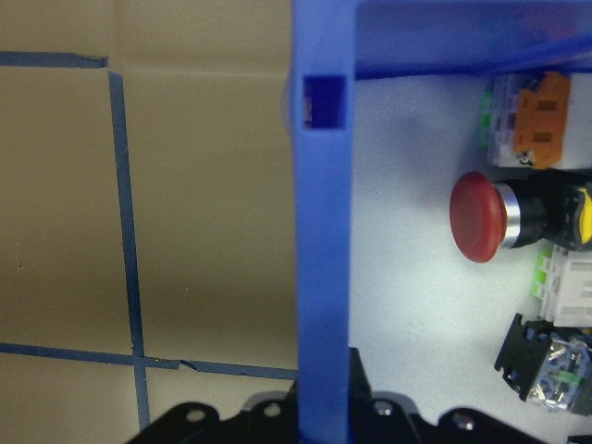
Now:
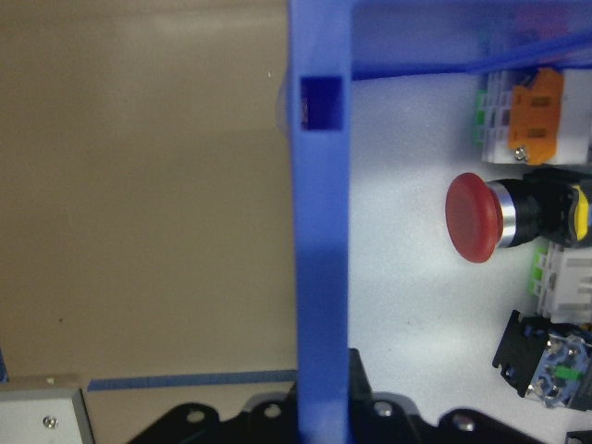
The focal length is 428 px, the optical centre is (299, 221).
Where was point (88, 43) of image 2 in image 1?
out of view
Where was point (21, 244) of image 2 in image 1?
out of view
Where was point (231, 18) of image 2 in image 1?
out of view
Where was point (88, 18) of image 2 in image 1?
out of view
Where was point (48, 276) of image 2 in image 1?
out of view
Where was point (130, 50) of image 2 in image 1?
out of view
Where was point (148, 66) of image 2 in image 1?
out of view
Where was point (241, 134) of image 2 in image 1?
out of view
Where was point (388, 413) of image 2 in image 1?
on the gripper
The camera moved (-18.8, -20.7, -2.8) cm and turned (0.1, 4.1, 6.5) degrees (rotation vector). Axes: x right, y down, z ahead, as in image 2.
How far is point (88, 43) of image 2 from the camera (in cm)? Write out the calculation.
Same point in image 1: out of view, so can't triangulate
Estimated depth ≈ 25.2 cm
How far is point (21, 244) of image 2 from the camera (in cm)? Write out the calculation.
Same point in image 1: out of view, so can't triangulate
Estimated depth ≈ 28.6 cm
